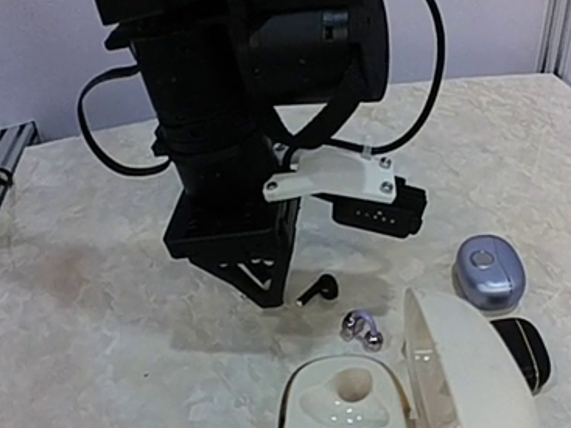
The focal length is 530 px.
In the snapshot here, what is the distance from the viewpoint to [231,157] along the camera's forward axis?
10.99 inches

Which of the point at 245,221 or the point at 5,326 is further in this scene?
the point at 5,326

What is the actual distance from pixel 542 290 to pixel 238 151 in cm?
24.7

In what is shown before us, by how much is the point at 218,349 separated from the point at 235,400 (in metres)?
0.043

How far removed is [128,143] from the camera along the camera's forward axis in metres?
0.574

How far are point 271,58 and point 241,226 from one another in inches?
3.78

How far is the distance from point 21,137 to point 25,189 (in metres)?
0.134

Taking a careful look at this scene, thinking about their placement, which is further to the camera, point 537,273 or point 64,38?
point 64,38

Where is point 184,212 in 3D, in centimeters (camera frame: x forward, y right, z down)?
(30.5, -5.9, -0.1)

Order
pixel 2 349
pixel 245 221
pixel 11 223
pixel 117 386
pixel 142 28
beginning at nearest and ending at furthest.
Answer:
pixel 142 28 < pixel 245 221 < pixel 117 386 < pixel 2 349 < pixel 11 223

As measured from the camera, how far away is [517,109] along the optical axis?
580 millimetres

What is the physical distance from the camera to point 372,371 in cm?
9.3

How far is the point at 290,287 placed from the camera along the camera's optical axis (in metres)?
0.386

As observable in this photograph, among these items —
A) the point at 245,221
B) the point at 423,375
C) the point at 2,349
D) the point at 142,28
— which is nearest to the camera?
the point at 423,375

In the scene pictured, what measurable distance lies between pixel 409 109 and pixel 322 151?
12.39 inches

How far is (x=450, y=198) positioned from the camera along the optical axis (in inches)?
17.89

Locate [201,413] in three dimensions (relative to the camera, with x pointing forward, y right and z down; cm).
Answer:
(30.9, -5.4, 12.1)

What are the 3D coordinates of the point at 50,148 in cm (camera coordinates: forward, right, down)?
(59.0, -28.0, -8.0)

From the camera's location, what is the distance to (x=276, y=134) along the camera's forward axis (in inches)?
11.66

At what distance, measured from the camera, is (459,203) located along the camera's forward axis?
449 mm

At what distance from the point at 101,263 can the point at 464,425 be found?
1.321 feet

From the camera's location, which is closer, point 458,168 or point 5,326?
point 5,326

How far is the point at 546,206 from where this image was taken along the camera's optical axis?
0.436 metres
